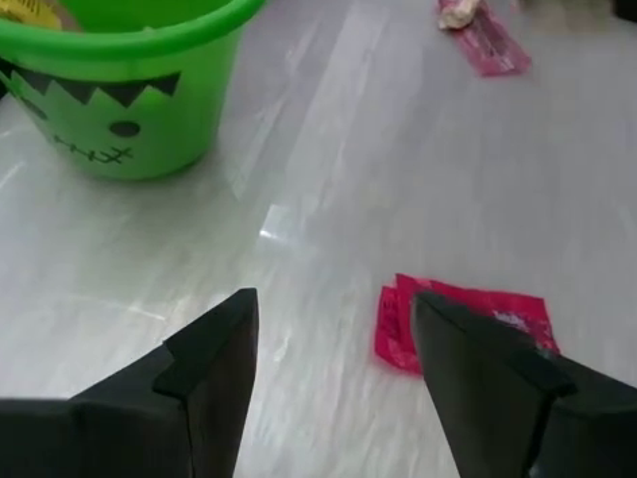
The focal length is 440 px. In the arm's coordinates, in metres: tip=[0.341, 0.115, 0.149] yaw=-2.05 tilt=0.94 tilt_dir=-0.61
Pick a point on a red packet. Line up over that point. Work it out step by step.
Red packet: pixel (394, 332)
Where the gripper would land: (269, 426)
Offset right in the image ≈ 0.073 m
Offset up in the image ≈ 0.054 m
Image right, in the arm's axes = (cos(yaw), sin(yaw)) = (cos(-2.05), sin(-2.05)) = (-0.461, -0.887)
Image up, in the arm's axes = (-sin(yaw), cos(yaw)) = (0.887, -0.461)
Move = offset right × image right + offset up × image up = 0.073 × (-0.461, -0.887) + 0.054 × (0.887, -0.461) = (0.014, -0.090) m
Target = tip + move = (0.341, 0.115) + (0.014, -0.090) = (0.355, 0.025) m
Length of the move = √(0.014² + (-0.090)²) = 0.091 m
Already lined up (within 0.02 m)? 0.091 ≥ 0.02, so no
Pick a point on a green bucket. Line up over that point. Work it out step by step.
Green bucket: pixel (120, 73)
Where the gripper would land: (269, 426)
Offset right in the image ≈ -0.083 m
Offset up in the image ≈ 0.118 m
Image right, in the arm's axes = (cos(yaw), sin(yaw)) = (cos(-2.05), sin(-2.05)) = (-0.461, -0.887)
Image up, in the arm's axes = (-sin(yaw), cos(yaw)) = (0.887, -0.461)
Move = offset right × image right + offset up × image up = -0.083 × (-0.461, -0.887) + 0.118 × (0.887, -0.461) = (0.143, 0.019) m
Target = tip + move = (0.341, 0.115) + (0.143, 0.019) = (0.484, 0.134) m
Length of the move = √(0.143² + 0.019²) = 0.144 m
Already lined up (within 0.02 m)? 0.144 ≥ 0.02, so no
